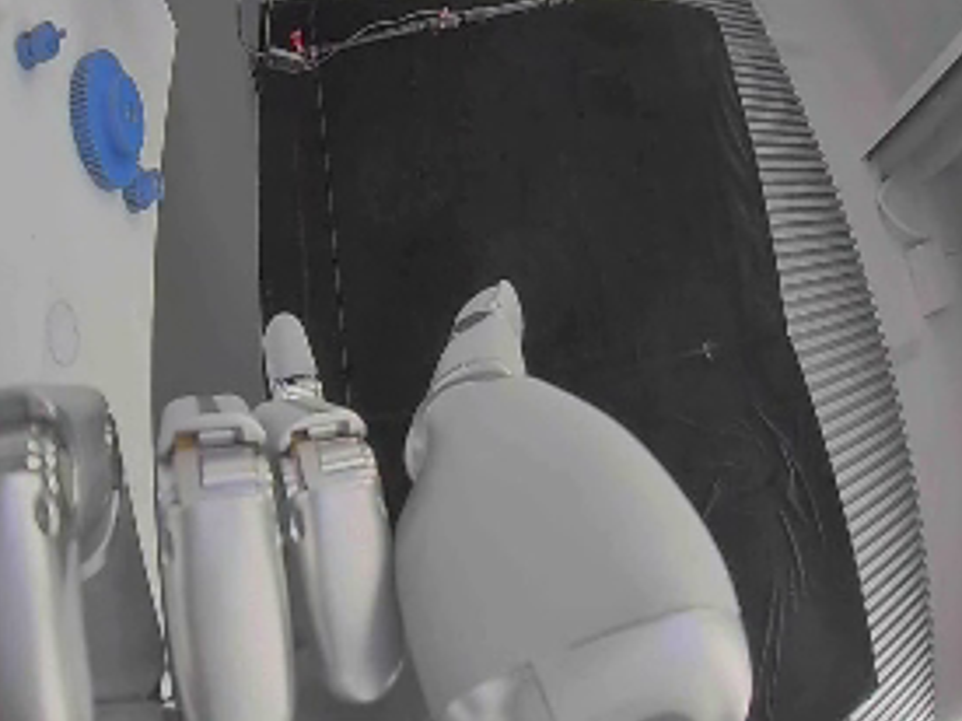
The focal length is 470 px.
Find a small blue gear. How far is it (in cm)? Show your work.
Pixel: (110, 117)
Edge pixels: (108, 54), (108, 190)
Size in pixels = 190 - 54 = 136 px
Actual size ≈ 6.1 cm
Distance from the camera = focal length · actual size / size in pixels = 470 · 6.1 / 136 = 21.1 cm
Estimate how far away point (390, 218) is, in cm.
97.1
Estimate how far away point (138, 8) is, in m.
0.256
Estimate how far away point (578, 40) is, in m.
1.104
